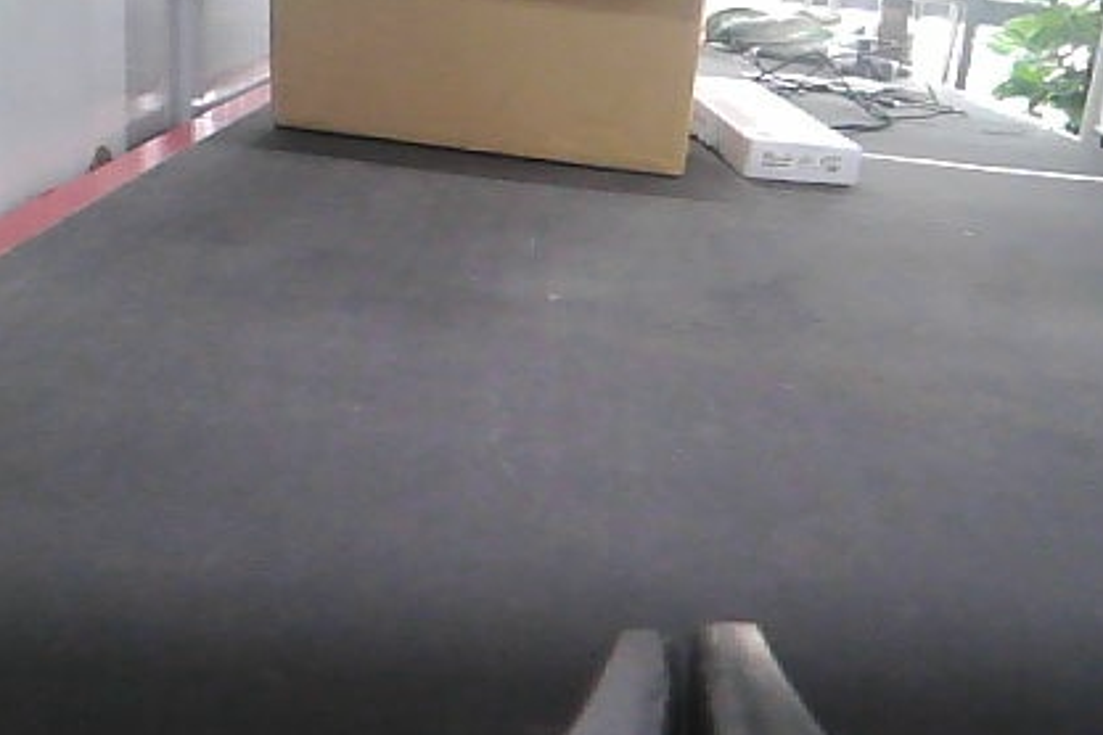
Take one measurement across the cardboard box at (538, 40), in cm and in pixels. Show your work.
Real size ≈ 45.2 cm
Edge pixels: (272, 6), (697, 61)
Size in pixels = √((697 − 272)² + (61 − 6)²) = 429 px
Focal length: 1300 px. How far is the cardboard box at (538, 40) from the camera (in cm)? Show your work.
Distance from the camera = focal length × real size / size in pixels = 1300 × 45.2 / 429 = 137.0 cm
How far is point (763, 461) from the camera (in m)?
0.702
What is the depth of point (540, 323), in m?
0.884
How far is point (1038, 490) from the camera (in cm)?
70.4
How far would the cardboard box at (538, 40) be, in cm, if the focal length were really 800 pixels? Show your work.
Distance from the camera = focal length × real size / size in pixels = 800 × 45.2 / 429 = 84.3 cm
